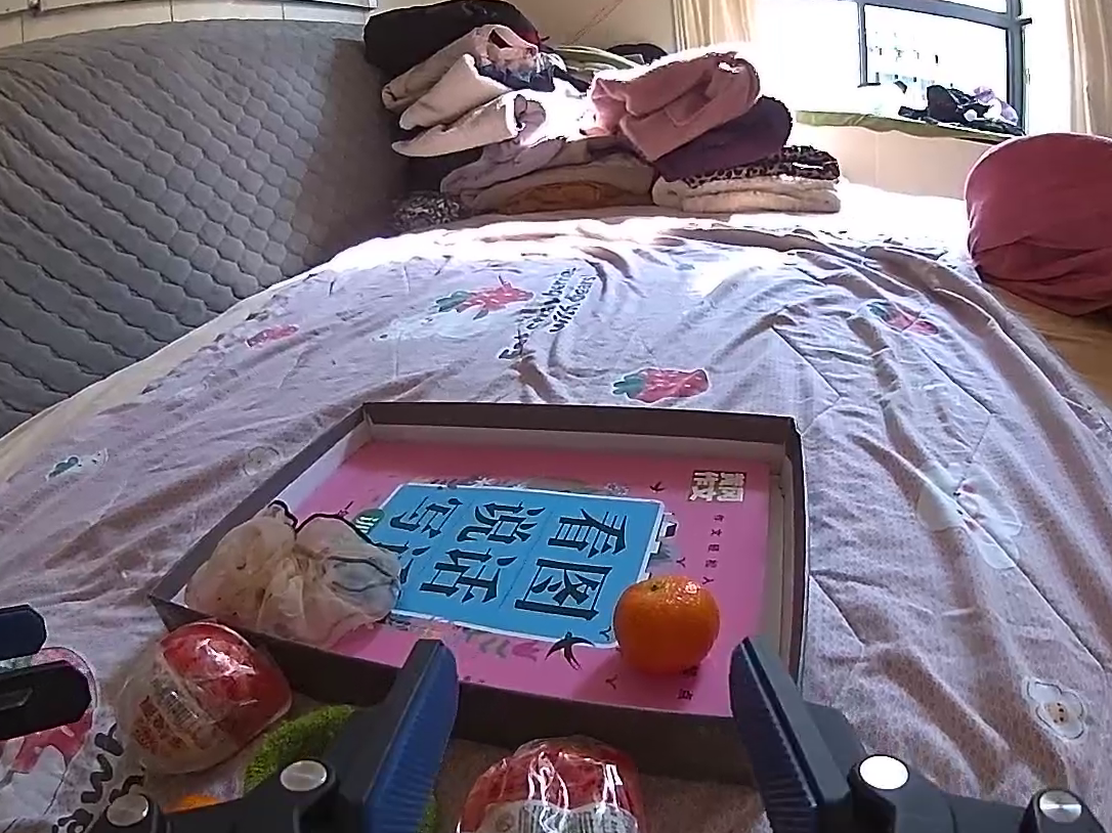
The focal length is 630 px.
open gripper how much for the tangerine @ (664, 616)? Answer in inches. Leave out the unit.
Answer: 1.6
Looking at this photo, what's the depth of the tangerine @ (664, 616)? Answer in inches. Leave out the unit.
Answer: 9.0
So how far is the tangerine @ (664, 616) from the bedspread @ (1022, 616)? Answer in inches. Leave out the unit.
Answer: 6.8
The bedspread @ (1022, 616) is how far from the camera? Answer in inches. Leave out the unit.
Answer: 9.4
